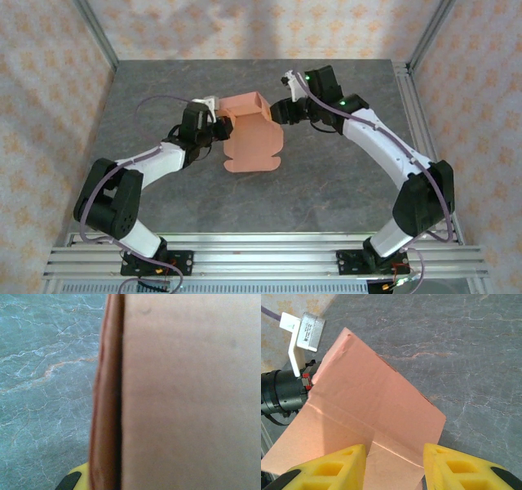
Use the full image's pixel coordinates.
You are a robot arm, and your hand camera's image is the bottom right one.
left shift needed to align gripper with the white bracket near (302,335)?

Yes.

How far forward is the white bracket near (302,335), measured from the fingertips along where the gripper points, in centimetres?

~12.4 cm.

